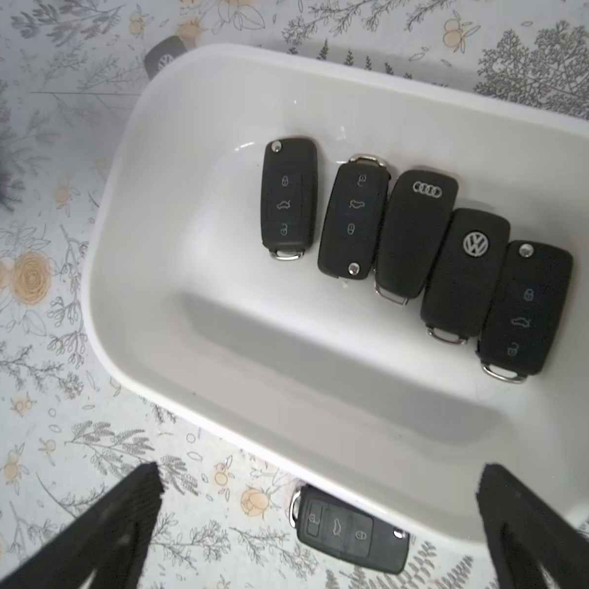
Which direction word would guide someone correctly about where the Audi fob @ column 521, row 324 is relative to the car key @ column 361, row 185, left or right?
Answer:
right
Sliding the Audi fob straight sideways out of the frame, which way is the longer trip, right or left?
Answer:
left
Treating the picture as a map oriented with north at the top, which is further south: the car key @ column 361, row 185 or the Audi fob?
Answer:
the Audi fob
